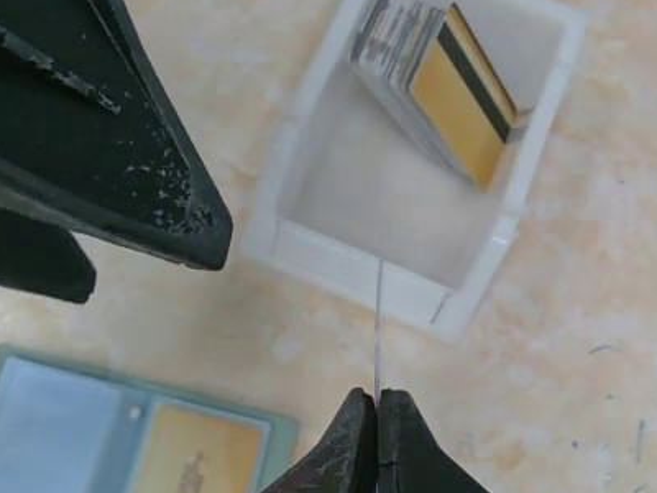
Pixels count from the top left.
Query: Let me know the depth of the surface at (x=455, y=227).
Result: Roughly 411 mm.
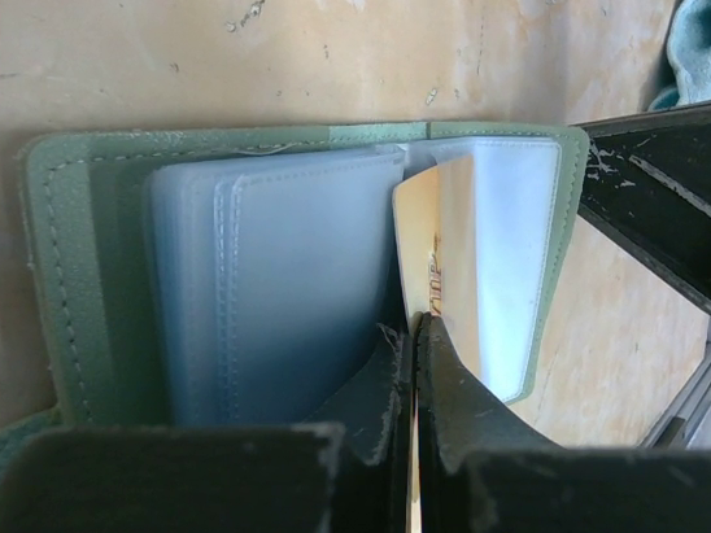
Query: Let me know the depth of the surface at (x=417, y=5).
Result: Roughly 145 mm.
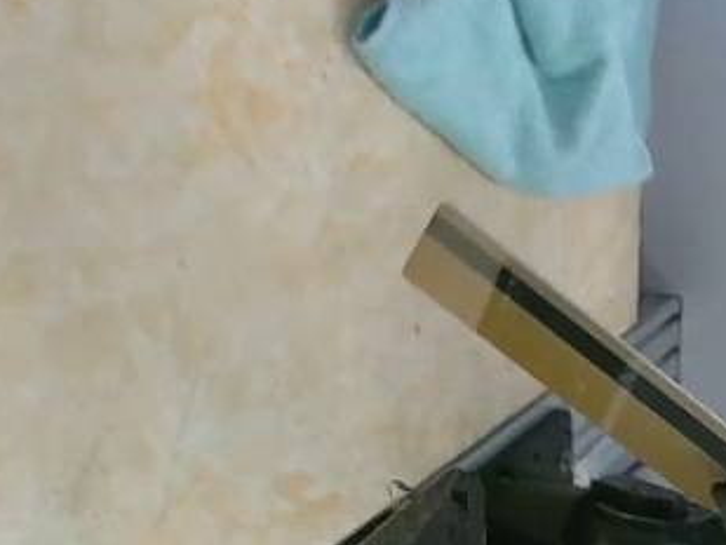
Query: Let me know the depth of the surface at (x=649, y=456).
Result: Roughly 186 mm.
